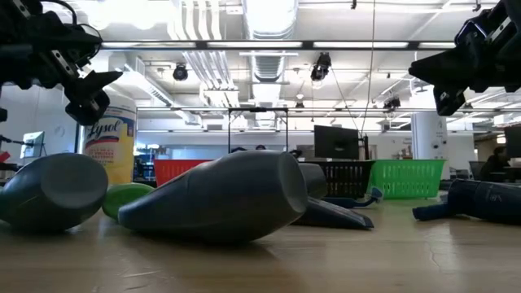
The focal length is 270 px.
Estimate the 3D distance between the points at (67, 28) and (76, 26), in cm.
7.1
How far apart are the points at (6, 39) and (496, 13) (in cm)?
67.0
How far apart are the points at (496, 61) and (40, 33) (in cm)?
57.4
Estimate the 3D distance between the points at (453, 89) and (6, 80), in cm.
64.7
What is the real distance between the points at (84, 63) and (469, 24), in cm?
60.4
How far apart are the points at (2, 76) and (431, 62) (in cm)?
60.5
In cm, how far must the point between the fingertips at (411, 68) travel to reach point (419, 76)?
1.6
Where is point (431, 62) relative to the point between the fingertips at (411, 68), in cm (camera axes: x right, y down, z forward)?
1.9, -0.5, -1.6
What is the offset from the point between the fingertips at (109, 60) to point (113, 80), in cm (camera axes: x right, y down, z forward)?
-0.3, 2.3, 1.5
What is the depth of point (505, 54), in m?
0.317
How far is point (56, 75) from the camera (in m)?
0.373
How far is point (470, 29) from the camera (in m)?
0.398
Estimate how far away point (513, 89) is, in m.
0.376
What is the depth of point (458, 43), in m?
0.426
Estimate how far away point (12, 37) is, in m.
0.391
